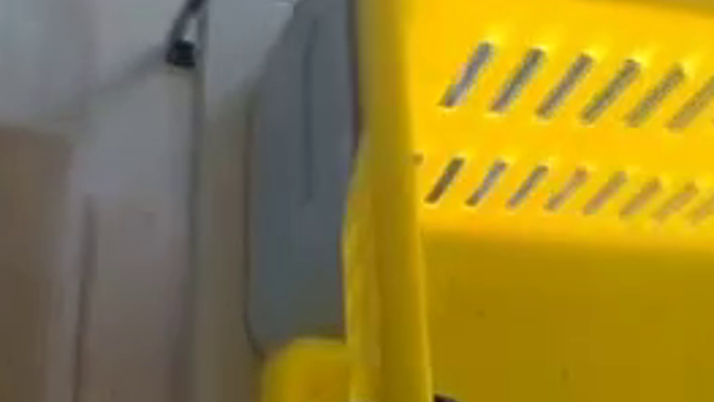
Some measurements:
<question>Please tell me the depth of the surface at x=256, y=6 as seen from the camera.</question>
<answer>Approximately 38.2 centimeters.</answer>
<question>depth of the surface at x=386, y=229</question>
<answer>Around 9.7 centimeters.</answer>
<question>Next: the surface at x=606, y=286 or the surface at x=134, y=229, which is closer to the camera?</question>
<answer>The surface at x=606, y=286, I think.</answer>
<question>please estimate depth for the surface at x=58, y=61</question>
<answer>33.7 centimeters from the camera.</answer>
